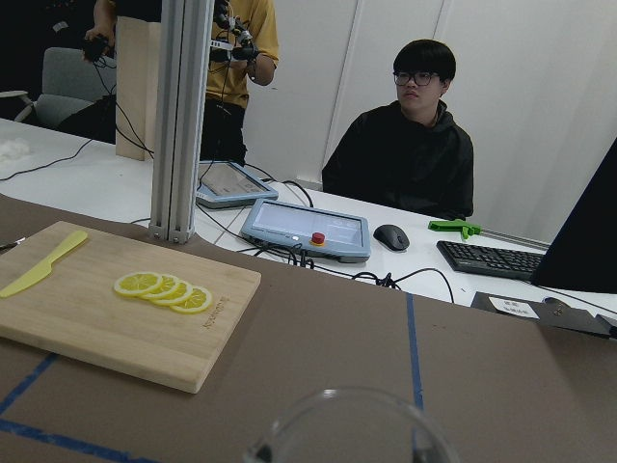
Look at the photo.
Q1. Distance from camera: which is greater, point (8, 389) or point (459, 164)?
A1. Farther: point (459, 164)

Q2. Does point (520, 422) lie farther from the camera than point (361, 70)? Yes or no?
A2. No.

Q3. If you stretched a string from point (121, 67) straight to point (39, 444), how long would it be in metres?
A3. It's about 1.14 meters.

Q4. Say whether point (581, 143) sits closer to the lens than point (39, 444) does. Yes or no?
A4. No.

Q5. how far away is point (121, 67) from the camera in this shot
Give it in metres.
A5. 1.27 meters, roughly.

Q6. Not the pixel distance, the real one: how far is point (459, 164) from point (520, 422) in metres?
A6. My estimate is 1.17 meters.

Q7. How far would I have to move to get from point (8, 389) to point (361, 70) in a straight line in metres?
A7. I'd say 2.31 meters.

